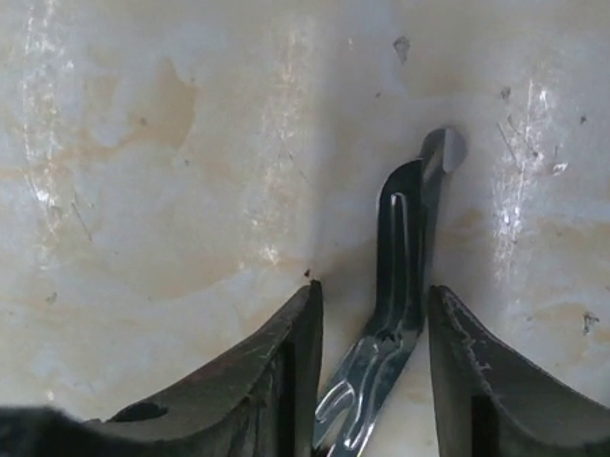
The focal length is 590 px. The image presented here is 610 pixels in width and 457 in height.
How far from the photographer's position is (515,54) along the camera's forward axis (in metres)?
0.125

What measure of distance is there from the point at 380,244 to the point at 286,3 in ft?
0.198

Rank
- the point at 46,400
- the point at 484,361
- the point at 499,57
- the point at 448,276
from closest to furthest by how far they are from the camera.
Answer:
1. the point at 484,361
2. the point at 499,57
3. the point at 448,276
4. the point at 46,400

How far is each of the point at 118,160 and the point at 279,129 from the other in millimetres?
41

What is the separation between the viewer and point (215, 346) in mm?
164

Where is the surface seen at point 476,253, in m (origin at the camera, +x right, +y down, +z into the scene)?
(0.043, 0.006, 0.143)

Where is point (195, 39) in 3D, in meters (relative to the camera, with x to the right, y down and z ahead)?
(-0.024, -0.043, 0.137)

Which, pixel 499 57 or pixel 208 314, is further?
pixel 208 314

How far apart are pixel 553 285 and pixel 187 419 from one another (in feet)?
0.346

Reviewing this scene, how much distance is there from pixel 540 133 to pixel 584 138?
11mm

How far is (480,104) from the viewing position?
0.130 metres

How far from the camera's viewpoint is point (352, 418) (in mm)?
162

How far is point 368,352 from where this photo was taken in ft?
0.509

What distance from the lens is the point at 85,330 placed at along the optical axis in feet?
0.555

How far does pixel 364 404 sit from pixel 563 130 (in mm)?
89

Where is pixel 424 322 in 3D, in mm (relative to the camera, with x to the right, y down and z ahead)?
(31, 24, 149)

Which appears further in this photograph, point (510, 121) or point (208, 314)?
point (208, 314)

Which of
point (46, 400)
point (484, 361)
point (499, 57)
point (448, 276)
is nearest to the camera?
point (484, 361)

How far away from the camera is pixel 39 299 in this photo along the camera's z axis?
16.8cm

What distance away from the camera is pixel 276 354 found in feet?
0.322

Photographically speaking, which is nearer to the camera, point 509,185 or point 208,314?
point 509,185

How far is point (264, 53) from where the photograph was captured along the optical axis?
0.135 meters
